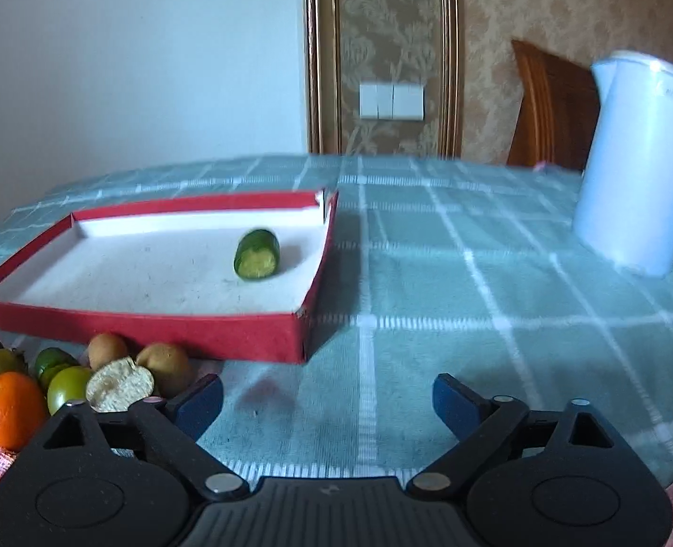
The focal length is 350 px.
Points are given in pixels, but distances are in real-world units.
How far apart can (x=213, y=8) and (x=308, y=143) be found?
46.4 centimetres

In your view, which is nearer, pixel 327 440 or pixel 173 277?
pixel 327 440

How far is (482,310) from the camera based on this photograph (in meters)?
0.23

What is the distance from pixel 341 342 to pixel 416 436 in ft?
0.24

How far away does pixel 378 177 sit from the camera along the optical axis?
0.50m

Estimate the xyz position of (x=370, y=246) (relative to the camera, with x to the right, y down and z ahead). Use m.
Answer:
(0.030, -0.024, 0.312)

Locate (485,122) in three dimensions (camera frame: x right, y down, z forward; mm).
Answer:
(462, -473, 957)

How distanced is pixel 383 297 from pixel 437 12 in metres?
0.89

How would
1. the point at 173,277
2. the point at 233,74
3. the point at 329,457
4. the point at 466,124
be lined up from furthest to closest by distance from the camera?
the point at 466,124 > the point at 233,74 > the point at 173,277 > the point at 329,457

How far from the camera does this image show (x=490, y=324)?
216mm

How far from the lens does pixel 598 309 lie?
22.6cm

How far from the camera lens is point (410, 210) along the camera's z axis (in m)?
0.39

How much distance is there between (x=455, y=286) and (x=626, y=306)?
16.4 centimetres

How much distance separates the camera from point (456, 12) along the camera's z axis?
2.375 feet

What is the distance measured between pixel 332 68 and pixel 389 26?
0.641 feet

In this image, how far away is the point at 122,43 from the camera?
0.66 m

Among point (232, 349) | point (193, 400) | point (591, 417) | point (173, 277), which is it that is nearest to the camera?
point (591, 417)

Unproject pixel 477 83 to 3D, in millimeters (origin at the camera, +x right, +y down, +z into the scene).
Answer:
(420, -573, 888)

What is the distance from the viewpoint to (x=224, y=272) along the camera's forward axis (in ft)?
0.89

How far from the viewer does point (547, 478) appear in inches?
1.93

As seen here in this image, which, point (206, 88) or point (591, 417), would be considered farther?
point (206, 88)

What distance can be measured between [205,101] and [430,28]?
61.7cm

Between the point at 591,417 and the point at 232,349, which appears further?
the point at 232,349
